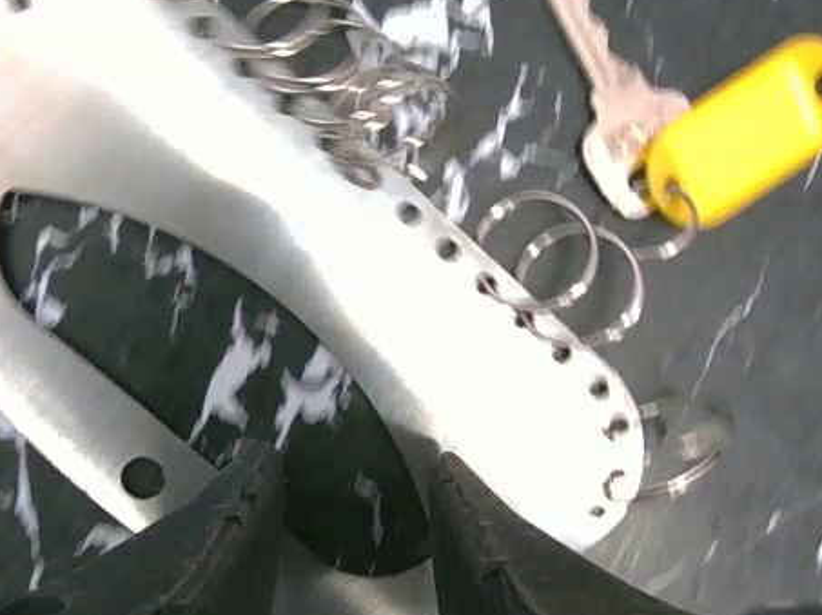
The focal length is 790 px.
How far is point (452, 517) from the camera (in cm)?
11.0
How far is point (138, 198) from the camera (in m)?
0.14
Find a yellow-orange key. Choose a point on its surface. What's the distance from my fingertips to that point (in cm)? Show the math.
Where the fingertips would meet: at (350, 467), depth ≈ 14.9 cm
Yellow-orange key: at (770, 120), depth ≈ 14.9 cm
Ahead = object depth - fingertip depth = 14.9 - 14.9 = 0.0 cm
Right of the fingertips ≈ 8.0 cm
Down from the fingertips ≈ -6.6 cm
Straight-line distance = sqrt(ahead^2 + right^2 + down^2) = sqrt(0.0^2 + 8.0^2 + (-6.6)^2) = 10.4 cm
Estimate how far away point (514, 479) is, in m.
0.15
